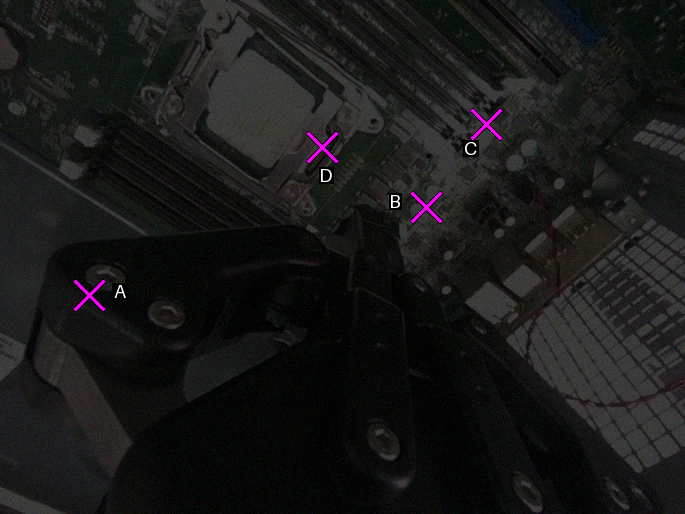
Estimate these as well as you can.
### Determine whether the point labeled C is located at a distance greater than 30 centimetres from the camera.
No

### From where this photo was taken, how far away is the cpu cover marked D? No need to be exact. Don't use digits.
Twenty-one centimetres

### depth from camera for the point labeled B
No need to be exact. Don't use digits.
Twenty-three centimetres

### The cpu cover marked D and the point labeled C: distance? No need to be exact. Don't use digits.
Eight centimetres

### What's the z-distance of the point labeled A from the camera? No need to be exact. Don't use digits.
Seven centimetres

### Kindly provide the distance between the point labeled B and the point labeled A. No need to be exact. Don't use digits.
Eighteen centimetres

